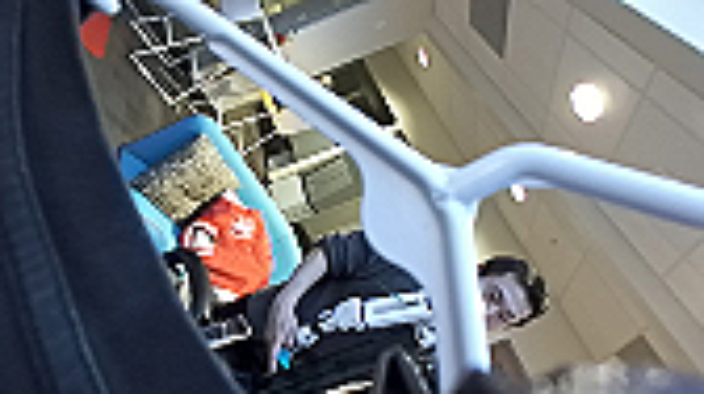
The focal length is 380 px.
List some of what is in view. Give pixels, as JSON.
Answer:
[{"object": "white hanger", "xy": [421, 199]}]

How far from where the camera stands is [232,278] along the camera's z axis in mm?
1546
